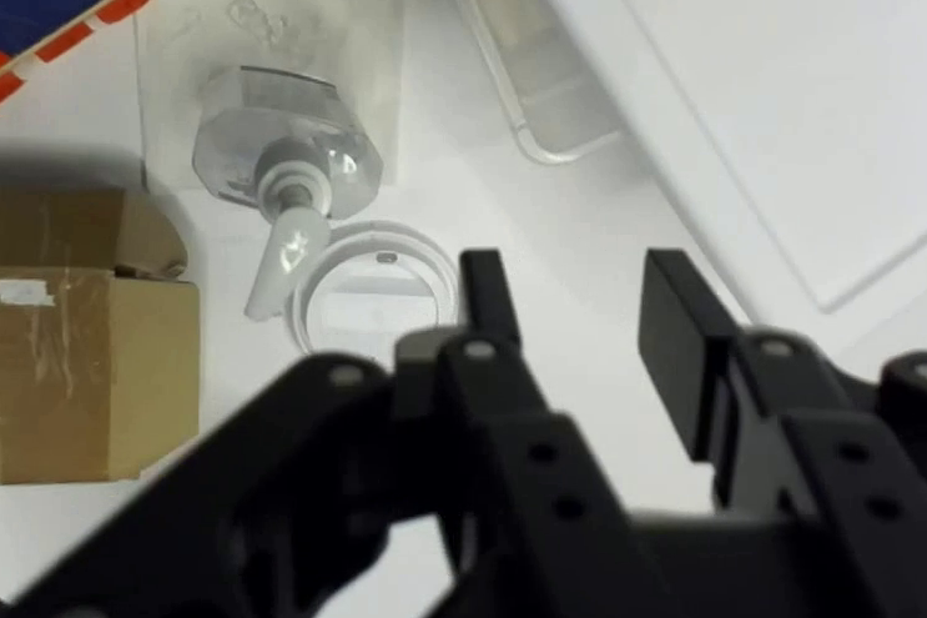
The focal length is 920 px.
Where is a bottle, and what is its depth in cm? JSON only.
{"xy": [283, 152], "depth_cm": 32.8}
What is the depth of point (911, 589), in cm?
7.5
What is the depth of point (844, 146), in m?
0.36
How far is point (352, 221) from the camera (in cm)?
47.0
